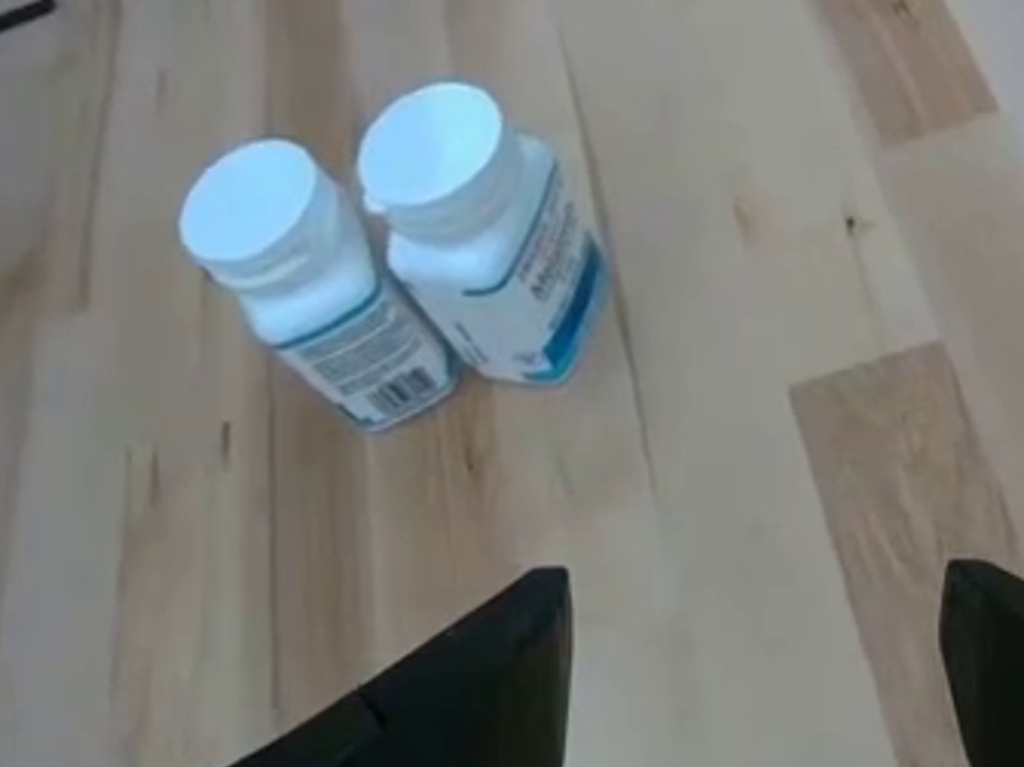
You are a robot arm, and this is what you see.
The white bottle at column 270, row 227 is approximately 3.7 cm in width.
The real-world length of the white bottle at column 270, row 227 comes to approximately 8.9 cm.
